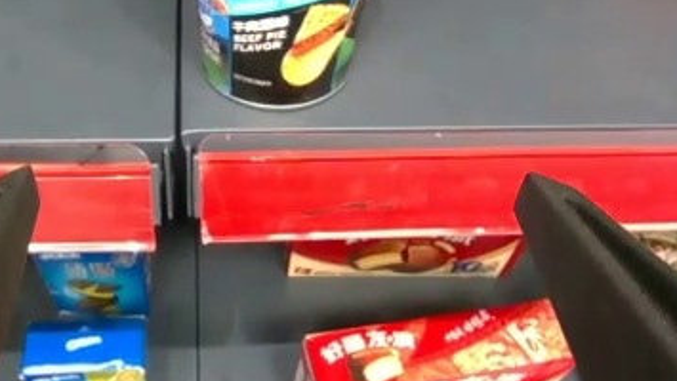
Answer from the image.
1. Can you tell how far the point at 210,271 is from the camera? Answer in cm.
62.7 cm.
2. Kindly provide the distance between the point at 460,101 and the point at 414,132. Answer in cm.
2.8 cm.
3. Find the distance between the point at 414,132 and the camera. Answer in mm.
263 mm.
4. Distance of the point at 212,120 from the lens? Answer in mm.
252 mm.
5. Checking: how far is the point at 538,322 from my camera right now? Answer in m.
0.541 m.
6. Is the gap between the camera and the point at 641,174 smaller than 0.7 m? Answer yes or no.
Yes.
